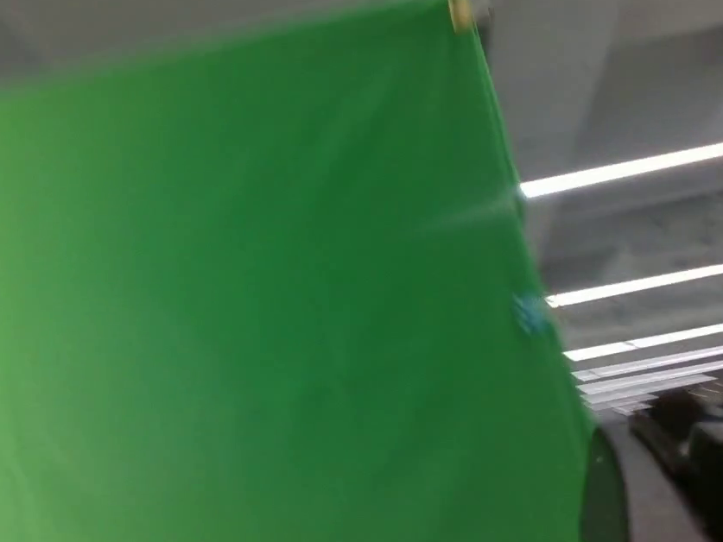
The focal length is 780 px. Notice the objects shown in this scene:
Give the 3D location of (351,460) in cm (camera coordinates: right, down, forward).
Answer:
(-0.4, 7.8, 32.0)

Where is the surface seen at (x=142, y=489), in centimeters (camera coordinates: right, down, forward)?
(-9.2, 9.2, 33.1)

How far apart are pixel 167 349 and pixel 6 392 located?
75 millimetres

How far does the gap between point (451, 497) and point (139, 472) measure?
132 mm

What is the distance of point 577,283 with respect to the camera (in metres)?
3.137

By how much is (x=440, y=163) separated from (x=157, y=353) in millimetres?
148

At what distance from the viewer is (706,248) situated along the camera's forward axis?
308.3 cm

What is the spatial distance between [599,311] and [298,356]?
11.282 feet

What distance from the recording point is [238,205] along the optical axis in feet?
1.138

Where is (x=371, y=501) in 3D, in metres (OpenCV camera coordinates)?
(0.004, 0.093, 0.315)

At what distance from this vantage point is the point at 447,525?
0.307m

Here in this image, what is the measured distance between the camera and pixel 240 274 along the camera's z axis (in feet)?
1.121

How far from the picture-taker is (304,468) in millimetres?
323

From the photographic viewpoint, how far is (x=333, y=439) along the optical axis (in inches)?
12.70

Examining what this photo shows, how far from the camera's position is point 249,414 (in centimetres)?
33.0

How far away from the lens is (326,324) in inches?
13.08

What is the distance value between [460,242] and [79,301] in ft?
0.557
